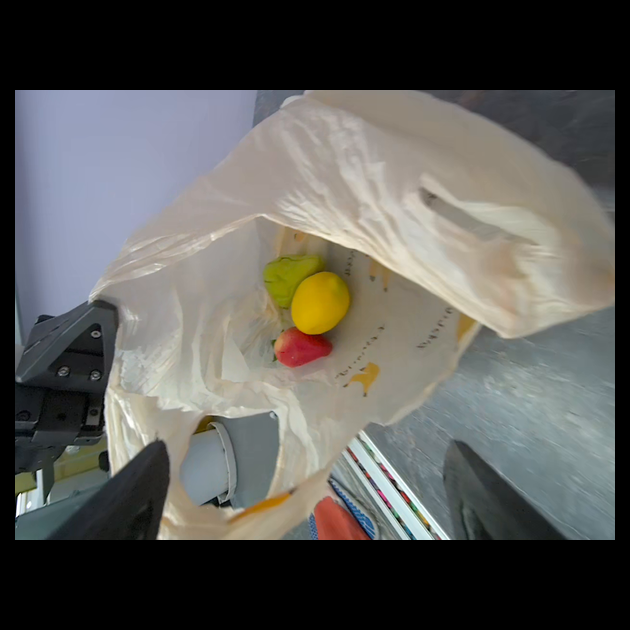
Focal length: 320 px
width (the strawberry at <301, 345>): 4.4 centimeters
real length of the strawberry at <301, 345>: 6.6 centimeters
